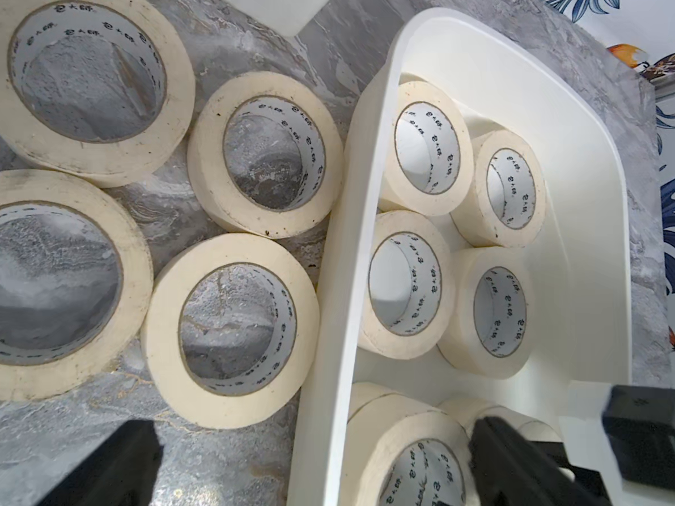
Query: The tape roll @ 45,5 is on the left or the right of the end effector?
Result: Going by the photo, left.
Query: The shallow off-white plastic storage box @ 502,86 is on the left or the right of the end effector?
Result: Going by the photo, right.
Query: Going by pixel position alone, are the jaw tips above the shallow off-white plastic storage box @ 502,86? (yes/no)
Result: No.
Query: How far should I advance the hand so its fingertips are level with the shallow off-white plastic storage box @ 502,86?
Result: Approximately 12.9 inches.
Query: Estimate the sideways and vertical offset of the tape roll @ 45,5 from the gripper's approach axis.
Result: To line the gripper up with the tape roll @ 45,5 in its own frame, it should move 6.0 inches to the left and 3.8 inches up.
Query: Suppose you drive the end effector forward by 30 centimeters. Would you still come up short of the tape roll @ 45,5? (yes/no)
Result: No
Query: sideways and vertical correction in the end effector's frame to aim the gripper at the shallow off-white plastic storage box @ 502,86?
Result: Move the gripper 7.2 inches to the right and 1.4 inches up.
